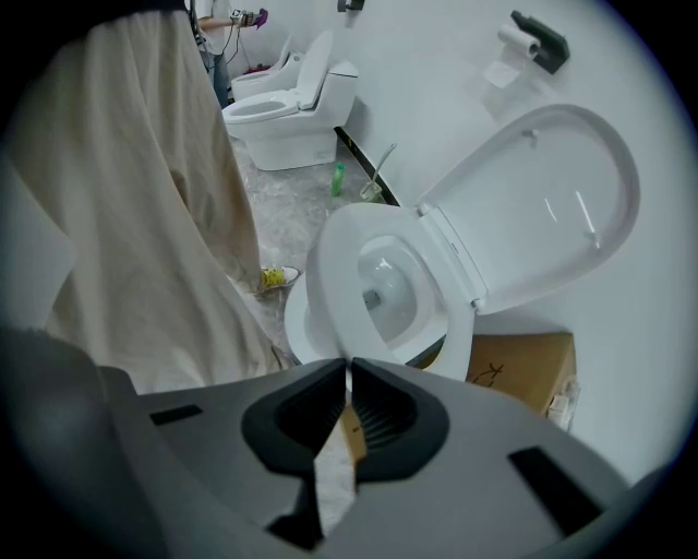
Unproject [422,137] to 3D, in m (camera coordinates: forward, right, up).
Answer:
(0.581, 0.338, 0.638)

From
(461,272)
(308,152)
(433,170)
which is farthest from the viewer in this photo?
(308,152)

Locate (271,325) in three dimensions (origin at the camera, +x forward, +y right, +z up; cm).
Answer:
(71.6, -36.4, -23.1)

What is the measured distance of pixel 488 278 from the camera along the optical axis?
1.264ft

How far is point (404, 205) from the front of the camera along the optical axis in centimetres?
90.8

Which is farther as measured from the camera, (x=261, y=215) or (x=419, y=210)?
(x=261, y=215)

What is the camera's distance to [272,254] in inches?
31.68

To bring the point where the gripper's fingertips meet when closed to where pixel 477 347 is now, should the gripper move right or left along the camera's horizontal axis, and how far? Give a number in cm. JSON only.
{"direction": "right", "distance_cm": 59.1}

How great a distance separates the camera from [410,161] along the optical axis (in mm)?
714

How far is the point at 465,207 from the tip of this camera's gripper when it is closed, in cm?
47.8

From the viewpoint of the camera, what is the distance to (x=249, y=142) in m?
0.70

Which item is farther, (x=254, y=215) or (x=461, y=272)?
(x=254, y=215)

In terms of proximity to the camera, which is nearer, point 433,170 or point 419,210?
point 419,210

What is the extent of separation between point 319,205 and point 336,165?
0.40 m

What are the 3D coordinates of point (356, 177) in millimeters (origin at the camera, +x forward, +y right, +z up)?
(1050, 52, 693)

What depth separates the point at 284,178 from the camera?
37.05 inches

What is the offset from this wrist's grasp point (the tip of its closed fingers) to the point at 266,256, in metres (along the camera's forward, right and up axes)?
(0.691, -0.416, 0.160)

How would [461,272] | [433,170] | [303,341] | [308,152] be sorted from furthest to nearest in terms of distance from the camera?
[308,152] > [433,170] > [461,272] > [303,341]

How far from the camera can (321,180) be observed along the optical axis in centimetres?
98.8

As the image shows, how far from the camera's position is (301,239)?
2.811ft

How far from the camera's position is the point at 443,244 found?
430mm

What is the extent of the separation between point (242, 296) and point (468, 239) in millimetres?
934

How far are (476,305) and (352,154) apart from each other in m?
1.30

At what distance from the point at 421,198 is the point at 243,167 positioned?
1.18 meters

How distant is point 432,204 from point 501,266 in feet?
0.85

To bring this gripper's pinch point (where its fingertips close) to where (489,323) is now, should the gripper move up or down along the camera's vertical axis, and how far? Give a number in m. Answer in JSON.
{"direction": "down", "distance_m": 0.173}

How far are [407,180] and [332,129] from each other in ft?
1.81
